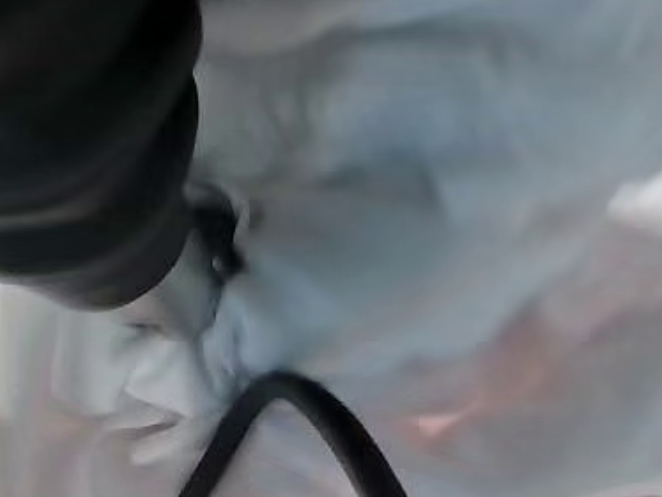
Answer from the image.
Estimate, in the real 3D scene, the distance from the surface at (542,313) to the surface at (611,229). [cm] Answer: 3.0 centimetres or so.
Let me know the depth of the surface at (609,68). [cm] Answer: Roughly 13.9 centimetres.
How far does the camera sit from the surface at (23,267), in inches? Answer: Around 2.8 inches.
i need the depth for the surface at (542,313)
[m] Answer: The surface at (542,313) sits about 0.167 metres away.
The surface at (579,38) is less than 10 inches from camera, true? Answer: Yes.
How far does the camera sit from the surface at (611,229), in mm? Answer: It's roughly 174 millimetres from the lens.
